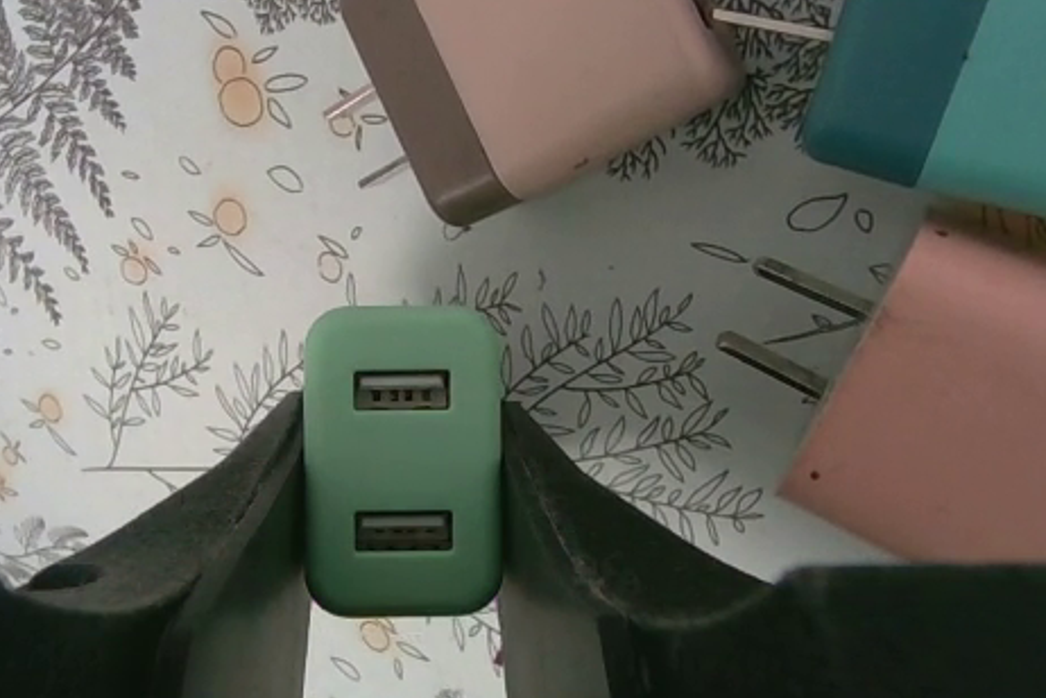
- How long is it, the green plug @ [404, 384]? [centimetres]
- 4.0 centimeters
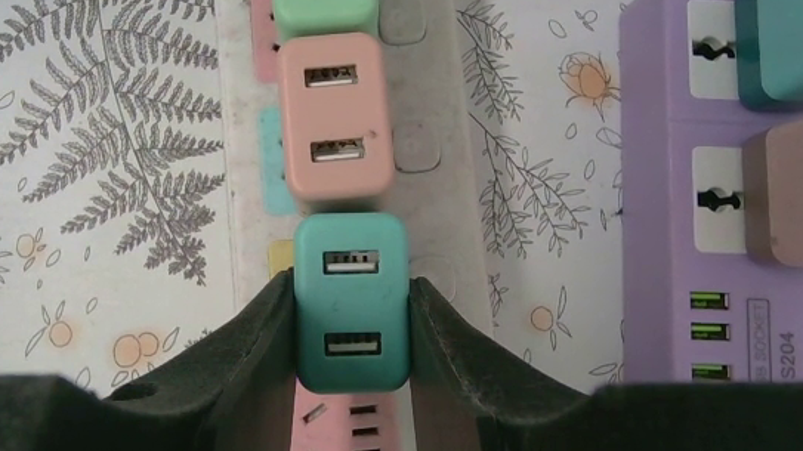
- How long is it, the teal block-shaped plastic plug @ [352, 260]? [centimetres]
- 3.9 centimeters
